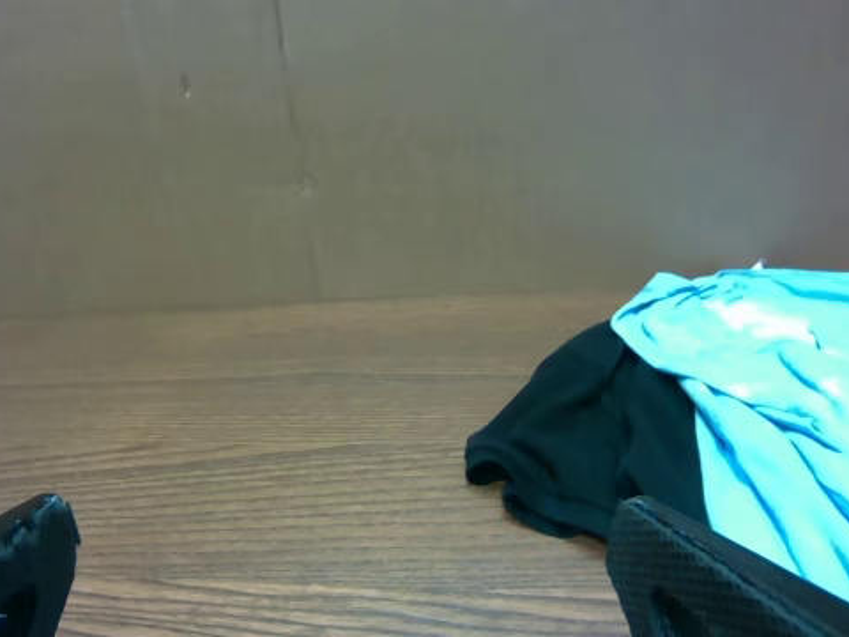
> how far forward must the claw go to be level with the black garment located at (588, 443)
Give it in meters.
0.221
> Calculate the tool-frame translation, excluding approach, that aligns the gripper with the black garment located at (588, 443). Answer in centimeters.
15.2 to the right and 14.9 down
